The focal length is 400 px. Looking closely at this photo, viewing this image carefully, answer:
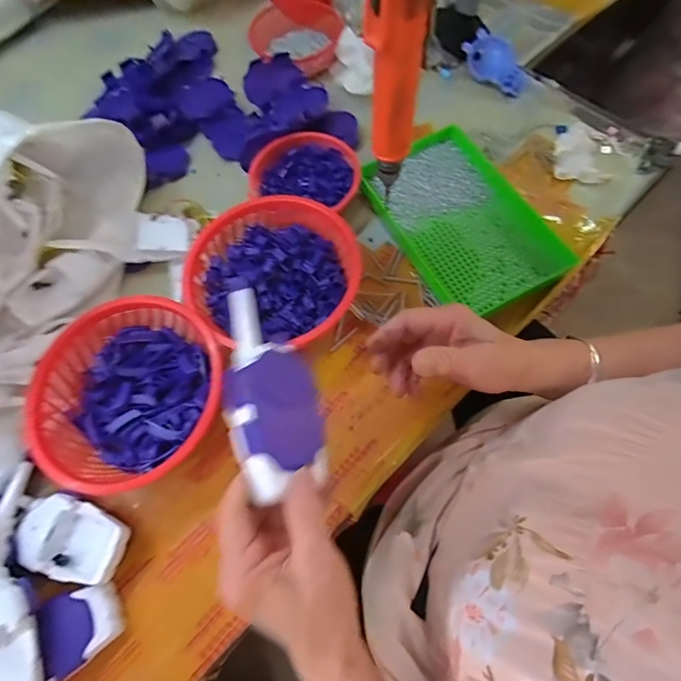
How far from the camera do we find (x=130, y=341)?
426 millimetres

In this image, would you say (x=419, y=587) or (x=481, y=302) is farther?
(x=481, y=302)

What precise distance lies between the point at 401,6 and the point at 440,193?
0.907 ft

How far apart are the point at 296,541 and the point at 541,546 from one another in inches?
5.82

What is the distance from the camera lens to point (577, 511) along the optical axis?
0.24 metres

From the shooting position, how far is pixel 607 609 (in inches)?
7.76

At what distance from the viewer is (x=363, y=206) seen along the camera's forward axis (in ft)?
1.73

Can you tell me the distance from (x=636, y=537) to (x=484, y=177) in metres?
0.43

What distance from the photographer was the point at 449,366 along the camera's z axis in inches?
12.05

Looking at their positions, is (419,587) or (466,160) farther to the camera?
(466,160)

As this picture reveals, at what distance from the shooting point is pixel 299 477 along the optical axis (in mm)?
265

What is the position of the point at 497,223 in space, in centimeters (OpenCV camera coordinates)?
(19.2, -14.3, 48.9)

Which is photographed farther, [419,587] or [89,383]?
[89,383]

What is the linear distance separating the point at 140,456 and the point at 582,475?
1.225 ft

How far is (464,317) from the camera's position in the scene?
329mm

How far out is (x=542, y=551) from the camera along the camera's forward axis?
0.24 metres

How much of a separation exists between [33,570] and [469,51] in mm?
800

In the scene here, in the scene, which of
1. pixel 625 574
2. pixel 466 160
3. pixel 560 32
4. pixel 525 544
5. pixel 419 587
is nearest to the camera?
pixel 625 574

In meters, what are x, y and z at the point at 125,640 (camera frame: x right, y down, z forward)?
(-0.195, 0.273, 0.365)

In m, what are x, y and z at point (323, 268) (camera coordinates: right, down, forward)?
(-0.020, -0.081, 0.452)

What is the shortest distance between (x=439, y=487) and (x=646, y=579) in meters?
0.21

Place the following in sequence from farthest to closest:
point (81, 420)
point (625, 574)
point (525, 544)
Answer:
point (81, 420)
point (525, 544)
point (625, 574)

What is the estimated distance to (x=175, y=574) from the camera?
387 millimetres
